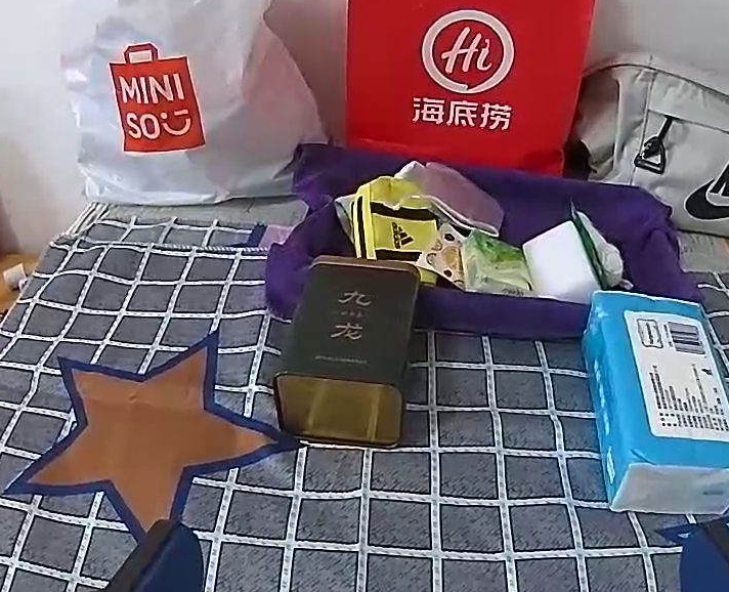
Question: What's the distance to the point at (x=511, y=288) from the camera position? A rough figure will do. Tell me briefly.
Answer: Approximately 49 centimetres.

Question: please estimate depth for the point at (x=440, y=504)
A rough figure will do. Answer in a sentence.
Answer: Its depth is about 37 centimetres.

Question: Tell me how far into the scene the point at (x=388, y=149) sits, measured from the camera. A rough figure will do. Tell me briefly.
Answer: Looks like 64 centimetres.

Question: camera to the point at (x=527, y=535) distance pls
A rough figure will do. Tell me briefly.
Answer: Looks like 35 centimetres.

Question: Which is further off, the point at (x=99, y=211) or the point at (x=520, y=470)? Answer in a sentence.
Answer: It's the point at (x=99, y=211).

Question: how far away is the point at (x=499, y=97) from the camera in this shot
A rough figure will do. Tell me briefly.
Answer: Roughly 59 centimetres from the viewpoint.

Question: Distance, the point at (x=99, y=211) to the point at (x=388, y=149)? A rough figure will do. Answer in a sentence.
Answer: They're about 31 centimetres apart.

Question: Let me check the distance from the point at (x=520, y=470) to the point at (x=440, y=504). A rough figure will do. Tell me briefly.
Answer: Around 6 centimetres.

